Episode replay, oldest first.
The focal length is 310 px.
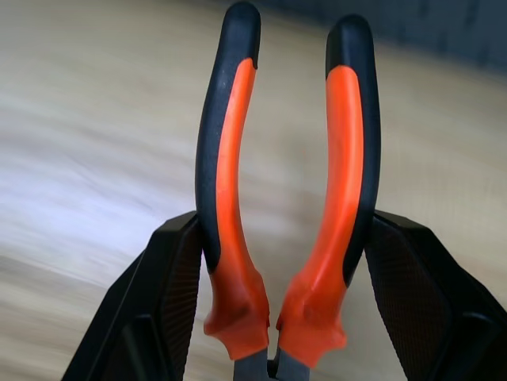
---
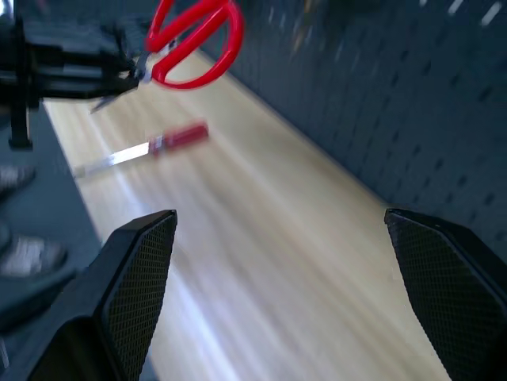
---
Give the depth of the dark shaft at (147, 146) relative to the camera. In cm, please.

Maybe 44.4cm.

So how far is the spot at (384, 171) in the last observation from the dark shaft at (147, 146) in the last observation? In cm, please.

Best guess: 31.5cm.

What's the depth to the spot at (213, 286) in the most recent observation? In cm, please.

Roughly 31.6cm from the viewpoint.

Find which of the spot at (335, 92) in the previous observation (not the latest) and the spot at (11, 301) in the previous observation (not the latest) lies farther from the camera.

Looks like the spot at (11, 301) in the previous observation (not the latest).

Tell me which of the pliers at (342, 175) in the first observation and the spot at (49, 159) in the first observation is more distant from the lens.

The spot at (49, 159) in the first observation is further.

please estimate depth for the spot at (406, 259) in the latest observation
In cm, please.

Roughly 9.1cm from the viewpoint.

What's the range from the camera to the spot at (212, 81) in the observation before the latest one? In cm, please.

Its depth is about 8.8cm.

